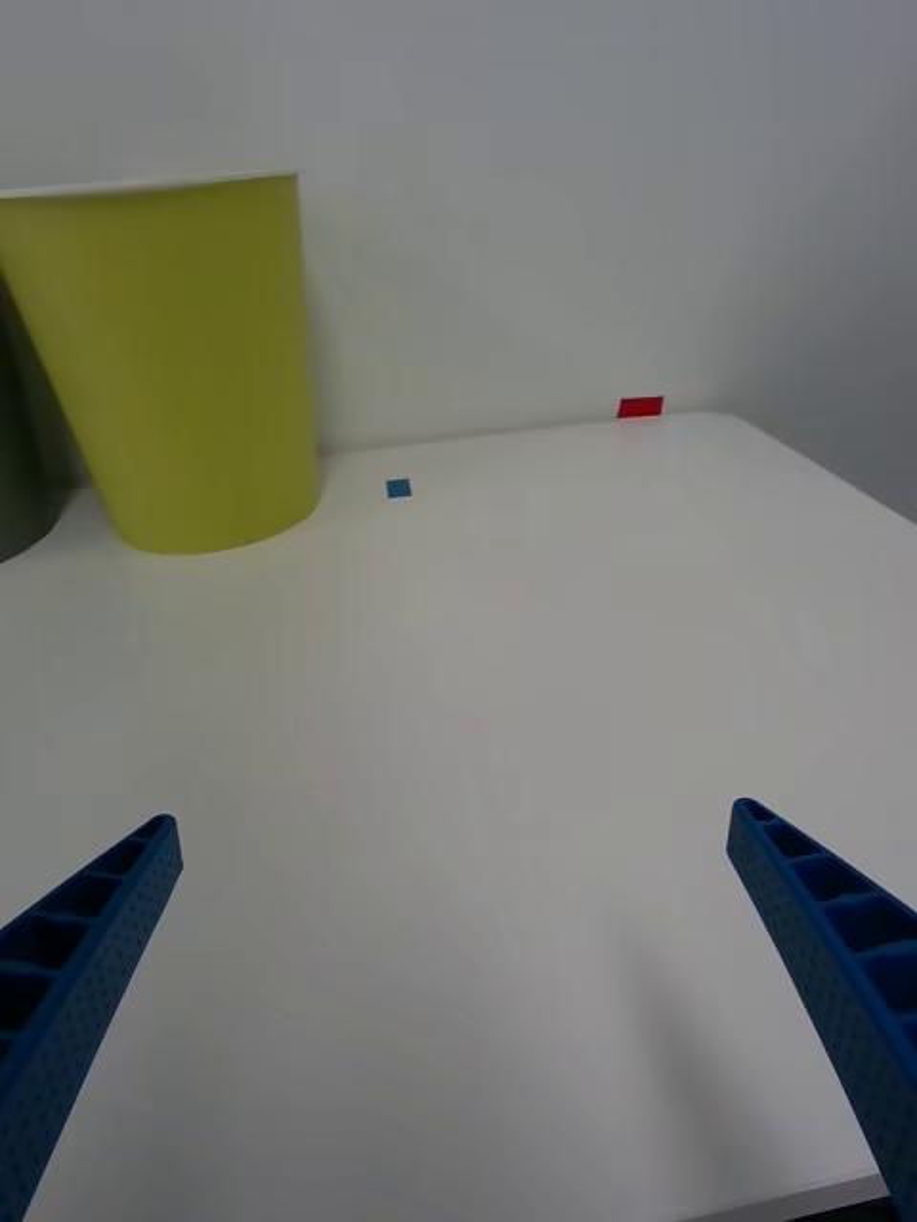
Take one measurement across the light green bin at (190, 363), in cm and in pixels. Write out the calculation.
Actual span ≈ 23.3 cm
Edge pixels: (145, 188), (172, 553)
Span in the image = √((172 − 145)² + (553 − 188)²) = 366 px
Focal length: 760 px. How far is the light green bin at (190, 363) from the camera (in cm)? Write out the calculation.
Distance from the camera = focal length × actual span / span in the image = 760 × 23.3 / 366 = 48.4 cm
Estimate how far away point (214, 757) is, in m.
0.351
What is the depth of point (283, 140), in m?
0.573
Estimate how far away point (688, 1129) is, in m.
0.199
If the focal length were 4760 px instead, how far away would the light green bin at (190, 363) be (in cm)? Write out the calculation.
Distance from the camera = focal length × actual span / span in the image = 4760 × 23.3 / 366 = 303.0 cm
